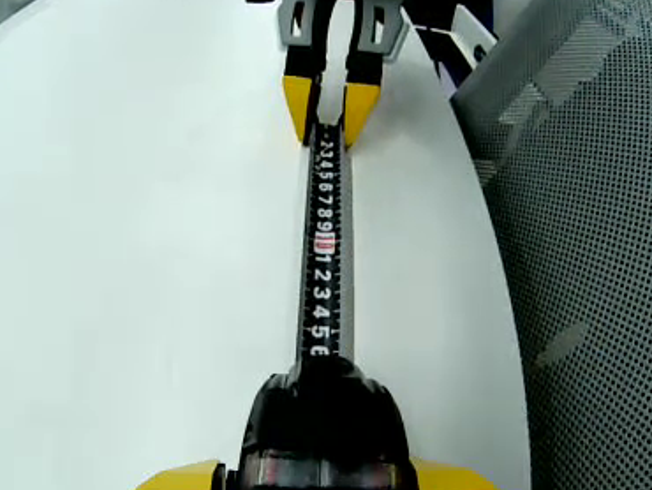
From where the picture was taken, the spot at pixel (404, 90) is about 12.2 in away.
Seen from the camera, the spot at pixel (328, 83) lies further off than the spot at pixel (210, 409) by about 6.1 in.
The camera sees the spot at pixel (99, 164) at a depth of 9.8 in.
In terms of distance to the camera, between the spot at pixel (548, 402) and the spot at pixel (480, 85) the larger belongs to the spot at pixel (480, 85).
Relative to the camera, the spot at pixel (155, 140) sits at a depth of 10.4 in.
Between the spot at pixel (155, 140) and the spot at pixel (328, 83), the distance is 6.0 in.
